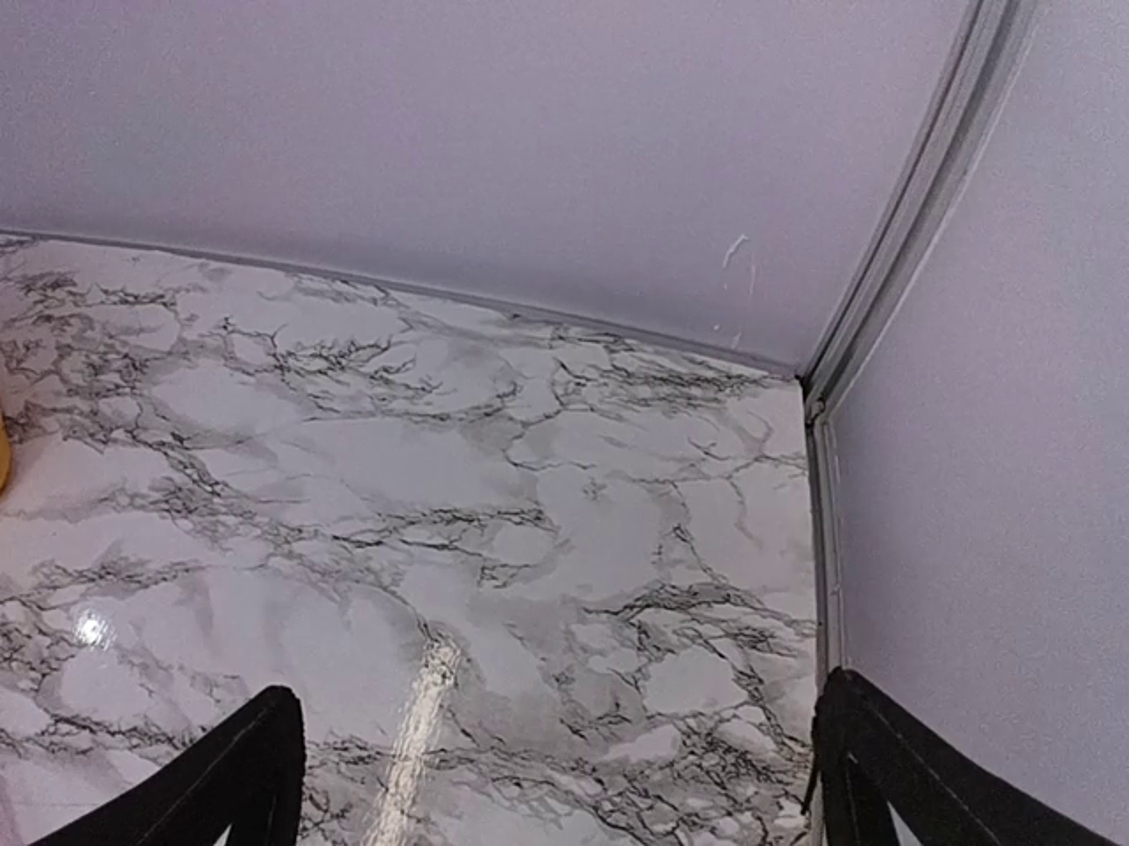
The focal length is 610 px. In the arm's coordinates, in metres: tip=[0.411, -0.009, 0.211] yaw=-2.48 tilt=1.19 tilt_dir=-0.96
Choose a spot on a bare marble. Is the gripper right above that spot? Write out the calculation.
Bare marble: at (530, 529)
Going straight down, the gripper lands at: (499, 816)
Error right in the image ≈ 0.013 m
Error up in the image ≈ 0.163 m
Image right, in the arm's axes = (cos(yaw), sin(yaw)) = (cos(-2.48), sin(-2.48)) = (-0.789, -0.614)
Image up, in the arm's axes = (-sin(yaw), cos(yaw)) = (0.614, -0.789)
Move = error right × image right + error up × image up = 0.013 × (-0.789, -0.614) + 0.163 × (0.614, -0.789) = (0.090, -0.137) m
Goal = tip + move = (0.411, -0.009) + (0.090, -0.137) = (0.501, -0.146) m
Length of the move = √(0.090² + (-0.137)²) = 0.164 m
Lined up (within 0.02 m)? 0.164 ≥ 0.02, so no
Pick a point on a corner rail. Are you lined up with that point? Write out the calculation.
Corner rail: at (821, 512)
Going straight down, the gripper lands at: (499, 816)
Error right in the image ≈ 0.212 m
Error up in the image ≈ 0.185 m
Image right, in the arm's axes = (cos(yaw), sin(yaw)) = (cos(-2.48), sin(-2.48)) = (-0.789, -0.614)
Image up, in the arm's axes = (-sin(yaw), cos(yaw)) = (0.614, -0.789)
Move = error right × image right + error up × image up = 0.212 × (-0.789, -0.614) + 0.185 × (0.614, -0.789) = (-0.054, -0.276) m
Goal = tip + move = (0.411, -0.009) + (-0.054, -0.276) = (0.357, -0.285) m
Length of the move = √((-0.054)² + (-0.276)²) = 0.281 m
Lined up (within 0.02 m)? 0.281 ≥ 0.02, so no
